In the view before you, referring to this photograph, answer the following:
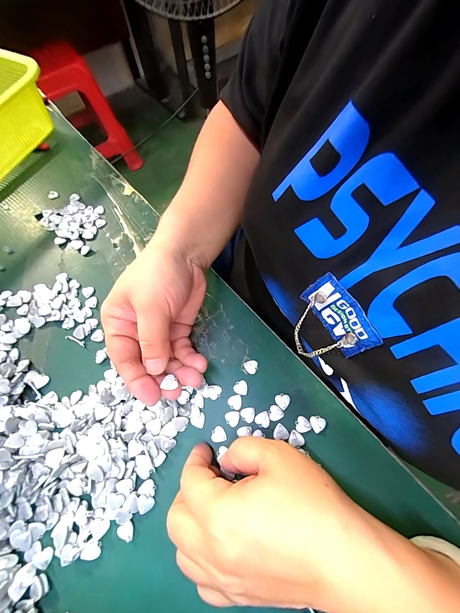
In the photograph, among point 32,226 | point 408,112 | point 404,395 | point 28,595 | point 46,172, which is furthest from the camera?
point 46,172

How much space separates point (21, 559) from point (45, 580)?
25mm

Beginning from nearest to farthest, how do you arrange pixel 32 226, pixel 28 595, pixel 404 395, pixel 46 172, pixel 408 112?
pixel 408 112
pixel 404 395
pixel 28 595
pixel 32 226
pixel 46 172

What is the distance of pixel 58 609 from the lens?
17.4 centimetres

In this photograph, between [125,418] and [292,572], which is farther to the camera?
[125,418]

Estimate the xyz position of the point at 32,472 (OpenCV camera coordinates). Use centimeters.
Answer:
(-15.7, 13.2, 20.2)

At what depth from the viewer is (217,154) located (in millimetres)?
252

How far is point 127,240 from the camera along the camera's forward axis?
0.30 meters

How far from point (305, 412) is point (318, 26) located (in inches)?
9.93

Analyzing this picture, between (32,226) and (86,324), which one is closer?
(86,324)

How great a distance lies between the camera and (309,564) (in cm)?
12.4

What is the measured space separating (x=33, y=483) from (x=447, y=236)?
321mm

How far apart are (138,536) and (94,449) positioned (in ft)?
0.23

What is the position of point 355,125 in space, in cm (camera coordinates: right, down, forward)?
(6.2, -8.9, 12.5)

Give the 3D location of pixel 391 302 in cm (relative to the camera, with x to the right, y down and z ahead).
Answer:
(8.9, -0.2, 13.9)

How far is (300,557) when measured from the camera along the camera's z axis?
4.92 inches

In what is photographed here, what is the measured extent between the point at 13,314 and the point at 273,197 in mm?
286

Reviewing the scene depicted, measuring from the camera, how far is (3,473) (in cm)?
19.4

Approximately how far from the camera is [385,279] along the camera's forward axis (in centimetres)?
14.0

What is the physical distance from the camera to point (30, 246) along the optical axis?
306 mm

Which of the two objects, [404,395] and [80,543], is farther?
[80,543]

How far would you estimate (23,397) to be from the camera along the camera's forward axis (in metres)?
0.23

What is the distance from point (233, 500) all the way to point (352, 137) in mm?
199
